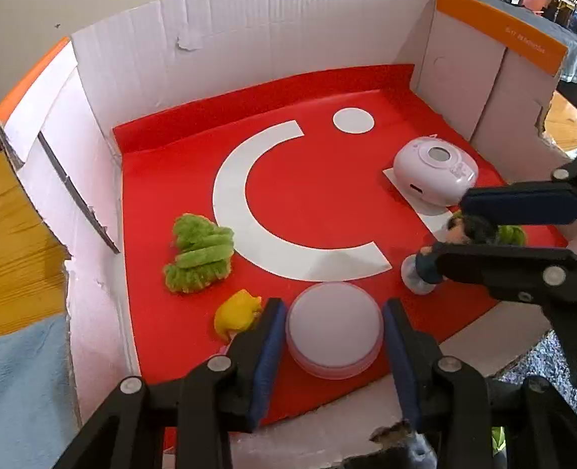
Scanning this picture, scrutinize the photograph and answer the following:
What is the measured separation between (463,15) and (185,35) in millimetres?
198

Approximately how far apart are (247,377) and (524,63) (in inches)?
8.85

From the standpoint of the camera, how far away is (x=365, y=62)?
0.22 m

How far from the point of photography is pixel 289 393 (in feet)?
0.38

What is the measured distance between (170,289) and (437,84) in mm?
249

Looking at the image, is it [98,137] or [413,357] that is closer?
[413,357]

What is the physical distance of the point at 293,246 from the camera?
0.521 feet

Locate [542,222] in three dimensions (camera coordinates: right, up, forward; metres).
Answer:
(0.101, 0.004, 0.092)

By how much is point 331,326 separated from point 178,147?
0.552 ft

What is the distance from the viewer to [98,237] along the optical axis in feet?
0.48

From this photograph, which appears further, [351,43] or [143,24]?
[351,43]

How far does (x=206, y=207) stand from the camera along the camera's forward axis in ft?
0.58

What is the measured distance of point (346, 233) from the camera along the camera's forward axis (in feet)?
0.53

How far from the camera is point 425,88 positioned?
0.757ft

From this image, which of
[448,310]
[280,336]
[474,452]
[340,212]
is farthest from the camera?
[340,212]

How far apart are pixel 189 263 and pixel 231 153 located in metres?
0.10

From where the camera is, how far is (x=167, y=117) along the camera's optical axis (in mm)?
196

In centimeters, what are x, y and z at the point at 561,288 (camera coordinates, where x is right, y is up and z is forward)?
(7.3, -1.5, 5.8)

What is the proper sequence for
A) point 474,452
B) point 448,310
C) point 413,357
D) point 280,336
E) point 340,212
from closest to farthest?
1. point 474,452
2. point 413,357
3. point 280,336
4. point 448,310
5. point 340,212

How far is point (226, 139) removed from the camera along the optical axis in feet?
0.69

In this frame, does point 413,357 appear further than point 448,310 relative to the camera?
No

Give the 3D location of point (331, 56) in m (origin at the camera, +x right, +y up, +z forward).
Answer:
(0.029, 0.136, 0.206)

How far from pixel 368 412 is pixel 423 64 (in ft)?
0.87
